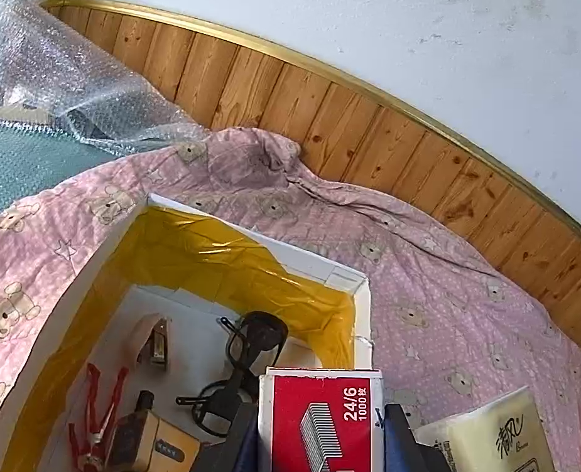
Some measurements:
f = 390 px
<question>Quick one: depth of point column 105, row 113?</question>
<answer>About 59.1 cm.</answer>
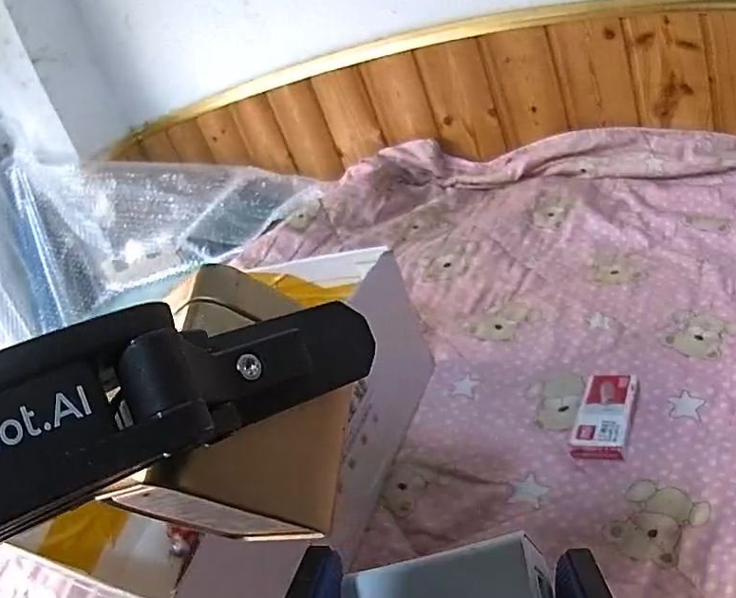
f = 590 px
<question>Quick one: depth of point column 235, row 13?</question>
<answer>About 82.1 cm.</answer>
